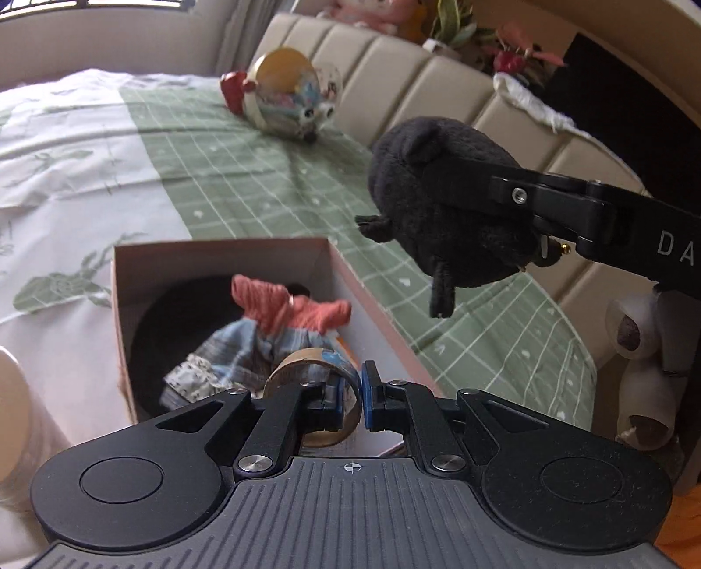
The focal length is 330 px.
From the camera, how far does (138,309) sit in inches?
8.55

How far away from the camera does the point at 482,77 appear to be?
0.576 meters

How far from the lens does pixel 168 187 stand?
371 millimetres

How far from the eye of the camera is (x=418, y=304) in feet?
1.316

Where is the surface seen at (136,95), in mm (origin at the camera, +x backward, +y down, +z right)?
(-571, -477, -533)

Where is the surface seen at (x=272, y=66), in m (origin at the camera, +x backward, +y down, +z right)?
(-0.570, -0.478, -0.173)

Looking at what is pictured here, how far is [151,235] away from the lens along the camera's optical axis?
30.0cm

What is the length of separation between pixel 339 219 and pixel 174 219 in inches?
9.43

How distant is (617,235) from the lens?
7.3cm

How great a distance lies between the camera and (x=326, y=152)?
0.685 meters

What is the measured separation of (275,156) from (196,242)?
1.304 ft

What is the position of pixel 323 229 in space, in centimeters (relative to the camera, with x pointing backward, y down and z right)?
(-43.9, -8.0, -4.0)

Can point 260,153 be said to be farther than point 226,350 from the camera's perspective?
Yes

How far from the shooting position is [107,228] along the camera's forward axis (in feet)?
0.911

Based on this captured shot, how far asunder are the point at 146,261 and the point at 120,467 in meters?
0.197

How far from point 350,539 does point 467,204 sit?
108 millimetres

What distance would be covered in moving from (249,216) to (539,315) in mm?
522

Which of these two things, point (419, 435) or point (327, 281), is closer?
point (419, 435)

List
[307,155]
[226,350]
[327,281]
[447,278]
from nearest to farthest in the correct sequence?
[447,278]
[226,350]
[327,281]
[307,155]

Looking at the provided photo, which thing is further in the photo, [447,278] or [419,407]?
[447,278]

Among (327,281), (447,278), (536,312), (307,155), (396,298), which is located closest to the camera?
(447,278)

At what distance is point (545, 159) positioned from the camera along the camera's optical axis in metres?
0.539

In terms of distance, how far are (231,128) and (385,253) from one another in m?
0.440
